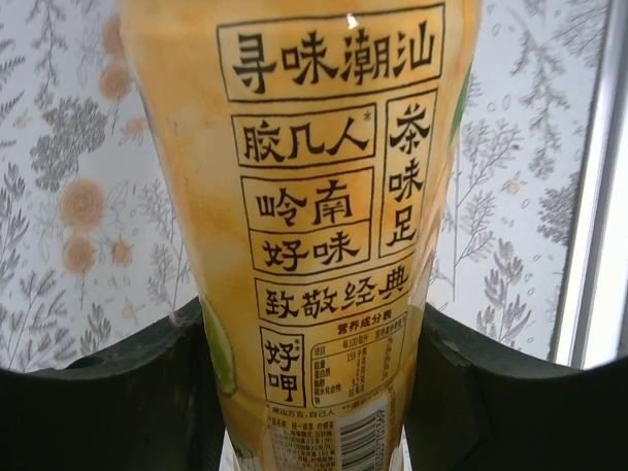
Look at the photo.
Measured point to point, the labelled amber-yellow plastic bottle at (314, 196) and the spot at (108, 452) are 5.0cm apart.
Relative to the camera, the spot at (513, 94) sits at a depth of 30.0cm.
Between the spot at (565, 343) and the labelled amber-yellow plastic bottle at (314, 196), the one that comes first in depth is the labelled amber-yellow plastic bottle at (314, 196).
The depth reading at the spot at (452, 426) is 8.0cm.
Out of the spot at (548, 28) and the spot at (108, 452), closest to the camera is the spot at (108, 452).
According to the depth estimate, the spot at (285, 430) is 8.7cm from the camera.
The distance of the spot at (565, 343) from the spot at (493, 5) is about 25.6cm.
